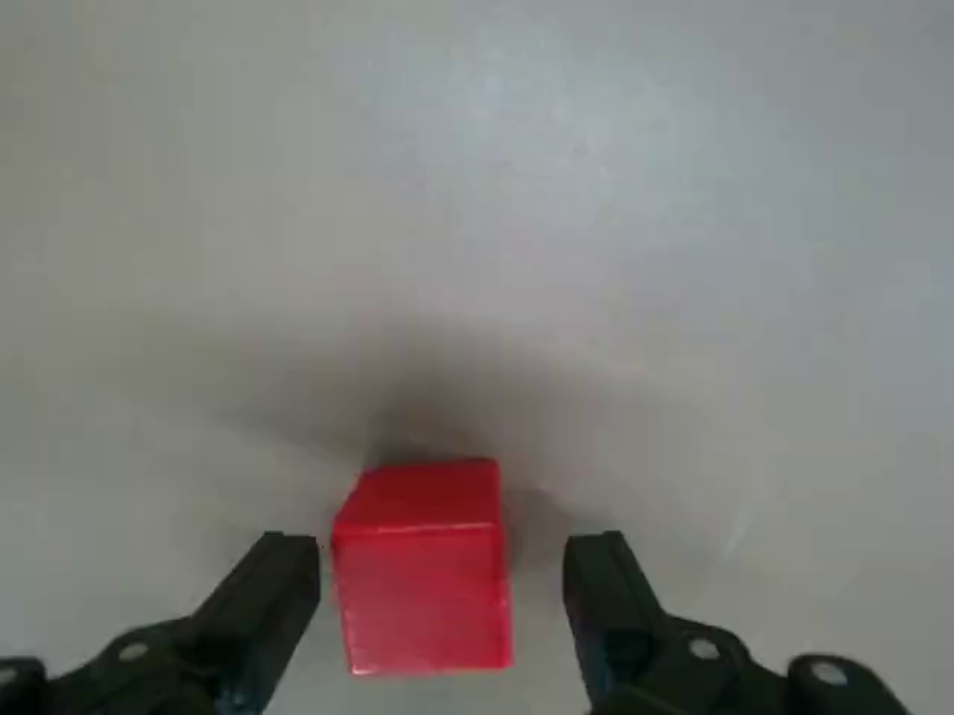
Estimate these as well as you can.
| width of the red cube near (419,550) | 46 mm. |
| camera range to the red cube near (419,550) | 154 mm. |
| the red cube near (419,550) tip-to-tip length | 65 mm. |
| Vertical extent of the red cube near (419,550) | 53 mm. |
